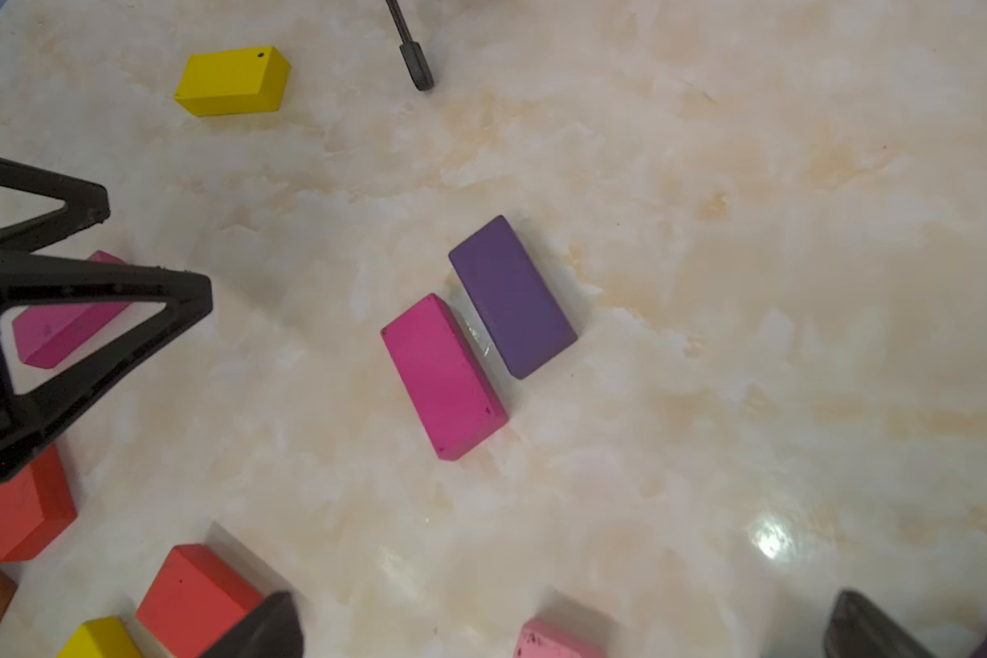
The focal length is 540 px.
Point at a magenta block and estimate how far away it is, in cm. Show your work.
Location: (454, 398)
Endpoints: (405, 312), (477, 443)
Span in the image = sqrt((477 - 405)^2 + (443 - 312)^2) = 149 px
Physical span ≈ 6.2 cm
Distance from the camera = focal length * physical span / span in the image = 540 * 6.2 / 149 = 22.5 cm
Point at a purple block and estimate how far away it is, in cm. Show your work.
Location: (524, 317)
Endpoints: (471, 235), (547, 360)
Span in the image = sqrt((547 - 471)^2 + (360 - 235)^2) = 146 px
Physical span ≈ 6.2 cm
Distance from the camera = focal length * physical span / span in the image = 540 * 6.2 / 146 = 22.9 cm
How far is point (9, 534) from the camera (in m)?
0.250
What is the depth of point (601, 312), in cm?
22.6
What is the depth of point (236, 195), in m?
0.296
